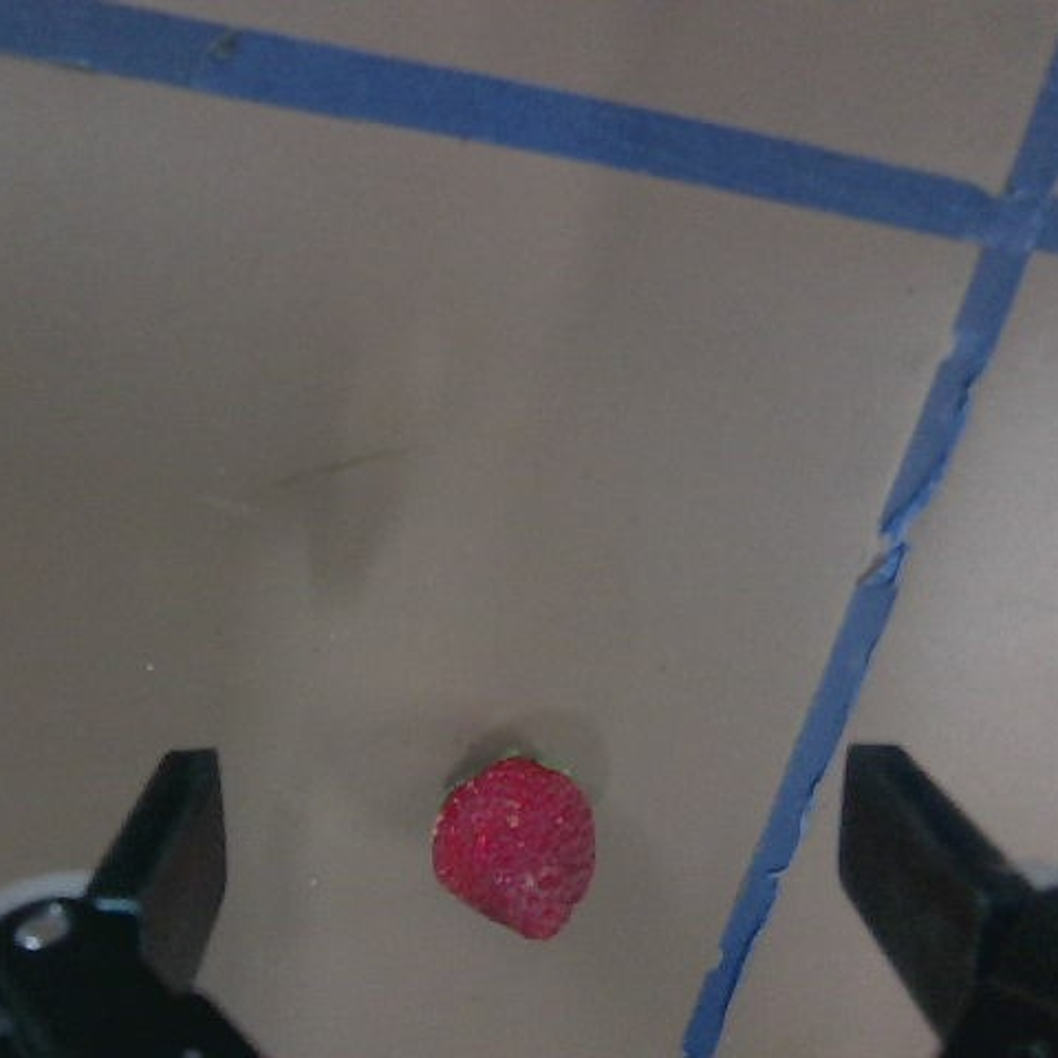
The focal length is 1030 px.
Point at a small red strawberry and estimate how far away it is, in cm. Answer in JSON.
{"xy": [512, 838], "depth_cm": 19.2}
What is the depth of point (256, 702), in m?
0.197
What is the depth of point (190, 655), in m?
0.191
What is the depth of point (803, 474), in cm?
19.6
